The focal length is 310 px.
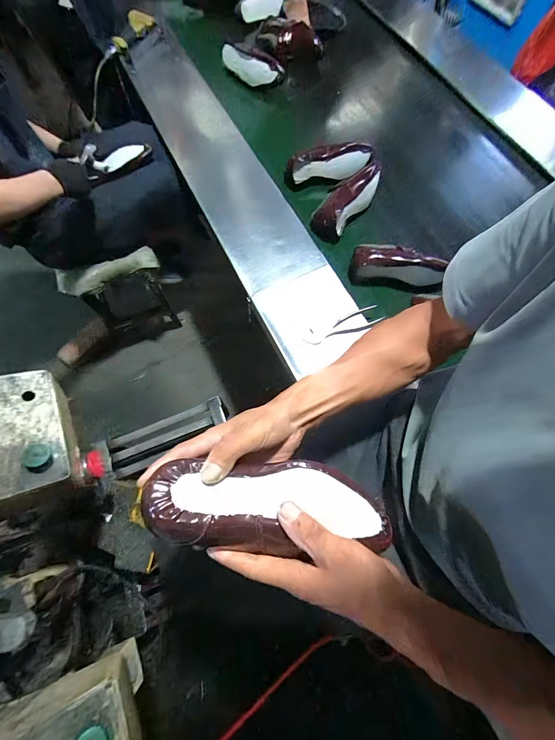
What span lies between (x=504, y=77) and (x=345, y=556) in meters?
2.78

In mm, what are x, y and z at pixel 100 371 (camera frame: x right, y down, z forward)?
(-790, 6, 1378)

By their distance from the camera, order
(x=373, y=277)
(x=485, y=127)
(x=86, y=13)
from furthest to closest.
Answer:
1. (x=86, y=13)
2. (x=485, y=127)
3. (x=373, y=277)

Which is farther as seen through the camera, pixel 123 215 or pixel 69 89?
pixel 69 89

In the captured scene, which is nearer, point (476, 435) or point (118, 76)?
point (476, 435)

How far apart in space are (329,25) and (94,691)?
1.95 m

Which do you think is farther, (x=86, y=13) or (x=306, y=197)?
(x=86, y=13)

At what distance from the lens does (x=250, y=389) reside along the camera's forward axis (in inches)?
57.75

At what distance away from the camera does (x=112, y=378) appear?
1380 millimetres

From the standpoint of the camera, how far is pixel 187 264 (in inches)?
54.53

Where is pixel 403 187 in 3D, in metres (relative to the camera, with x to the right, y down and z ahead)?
(0.396, -0.575, 0.971)

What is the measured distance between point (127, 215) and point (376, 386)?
1.09m

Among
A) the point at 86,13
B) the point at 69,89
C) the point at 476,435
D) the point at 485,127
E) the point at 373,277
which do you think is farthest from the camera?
the point at 69,89

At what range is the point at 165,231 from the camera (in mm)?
1205

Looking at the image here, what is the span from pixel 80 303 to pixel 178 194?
26.47 inches

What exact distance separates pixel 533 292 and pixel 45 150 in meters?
1.18

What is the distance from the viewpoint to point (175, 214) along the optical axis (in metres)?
1.16

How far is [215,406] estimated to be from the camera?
1134 millimetres

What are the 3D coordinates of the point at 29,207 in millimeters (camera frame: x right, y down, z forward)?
(-553, -363, 689)

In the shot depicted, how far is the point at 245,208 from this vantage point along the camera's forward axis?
0.83 meters

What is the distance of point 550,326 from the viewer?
24.6cm

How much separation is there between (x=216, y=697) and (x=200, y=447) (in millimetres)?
1264

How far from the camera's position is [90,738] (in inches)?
16.59
